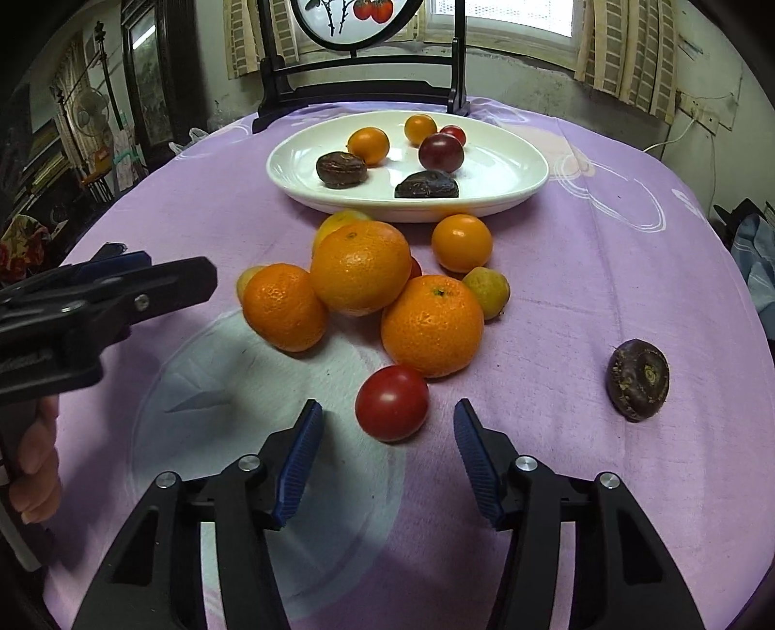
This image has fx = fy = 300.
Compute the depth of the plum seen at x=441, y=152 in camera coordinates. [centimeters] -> 21.5
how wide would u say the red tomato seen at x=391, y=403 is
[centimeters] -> 2.9
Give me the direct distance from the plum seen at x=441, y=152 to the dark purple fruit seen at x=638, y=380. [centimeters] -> 21.8
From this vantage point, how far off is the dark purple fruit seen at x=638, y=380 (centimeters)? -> 10.9
